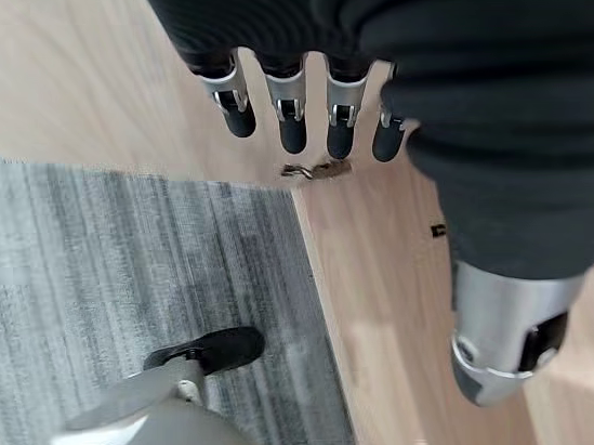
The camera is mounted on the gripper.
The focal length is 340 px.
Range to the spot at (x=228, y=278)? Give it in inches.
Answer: 22.8in
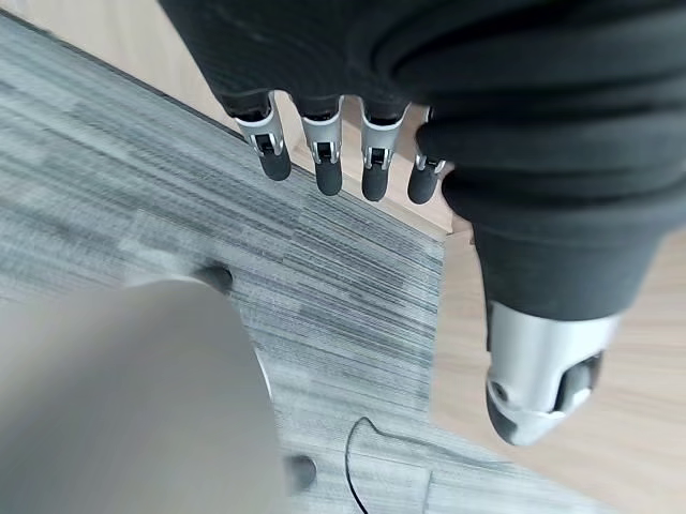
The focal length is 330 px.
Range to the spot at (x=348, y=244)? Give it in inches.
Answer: 28.2in
